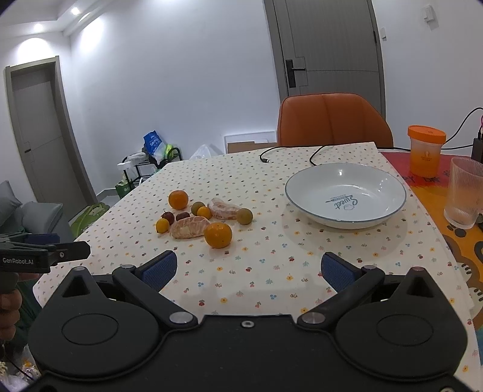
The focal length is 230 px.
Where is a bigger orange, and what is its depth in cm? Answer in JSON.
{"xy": [219, 234], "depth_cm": 31.0}
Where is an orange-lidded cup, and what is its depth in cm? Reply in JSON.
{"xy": [428, 140], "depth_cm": 36.0}
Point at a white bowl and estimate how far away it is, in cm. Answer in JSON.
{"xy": [339, 195], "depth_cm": 38.7}
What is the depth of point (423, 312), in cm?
4.7
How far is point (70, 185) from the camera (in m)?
2.170
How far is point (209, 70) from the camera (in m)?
1.680
